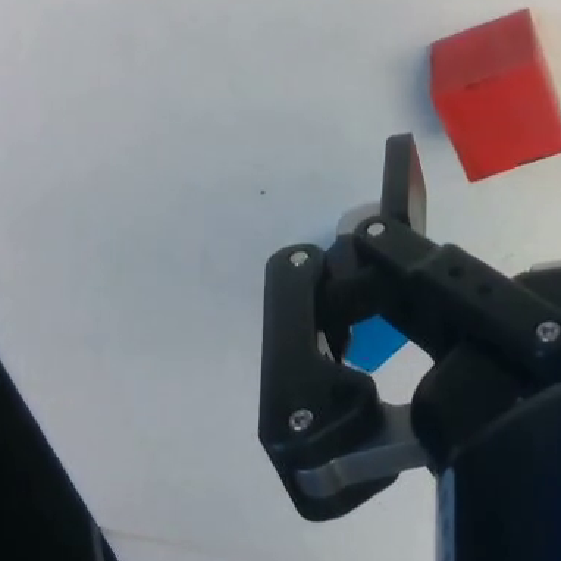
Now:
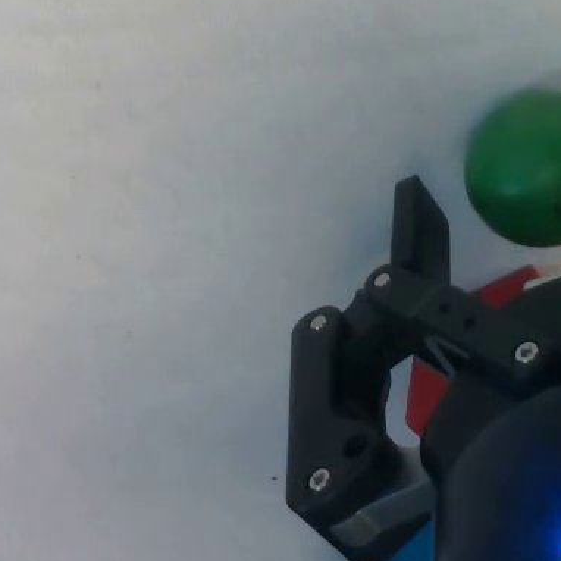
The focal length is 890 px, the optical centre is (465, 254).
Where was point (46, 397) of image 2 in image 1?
[91, 73]
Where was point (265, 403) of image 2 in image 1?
[281, 110]
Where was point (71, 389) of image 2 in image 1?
[117, 68]
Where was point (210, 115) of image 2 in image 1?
out of view
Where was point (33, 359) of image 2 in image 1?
[95, 29]
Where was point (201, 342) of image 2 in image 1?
[249, 38]
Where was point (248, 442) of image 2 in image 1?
[254, 150]
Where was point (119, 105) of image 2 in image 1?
out of view
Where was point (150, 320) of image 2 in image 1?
[213, 8]
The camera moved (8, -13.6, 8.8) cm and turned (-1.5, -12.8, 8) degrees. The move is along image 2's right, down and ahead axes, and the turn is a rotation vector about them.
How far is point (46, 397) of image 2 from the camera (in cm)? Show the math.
In image 1: (91, 73)
Lens distortion: small
Corrected for the turn = (91, 73) rotated by (1.5, 12.8, -8) degrees = (285, 99)
Disparity in y = 99 - 397 = -298 px
Pixels from centre = 99 - 254 = -155 px
Depth = (focal length * move down - pixels from centre * move ahead) / disparity = (890 * (-13.6) - (-155) * 8.8) / (-298) = (-12104 - (-1364)) / (-298) = -10740 / (-298) = 36.0 cm
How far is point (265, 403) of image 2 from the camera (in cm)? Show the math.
In image 1: (281, 110)
Lens distortion: small
Corrected for the turn = (281, 110) rotated by (1.5, 12.8, -8) degrees = (462, 102)
Disparity in y = 102 - 403 = -301 px
Pixels from centre = 102 - 254 = -152 px
Depth = (focal length * move down - pixels from centre * move ahead) / disparity = (890 * (-13.6) - (-152) * 8.8) / (-301) = (-12104 - (-1337.6)) / (-301) = -10766.4 / (-301) = 35.8 cm
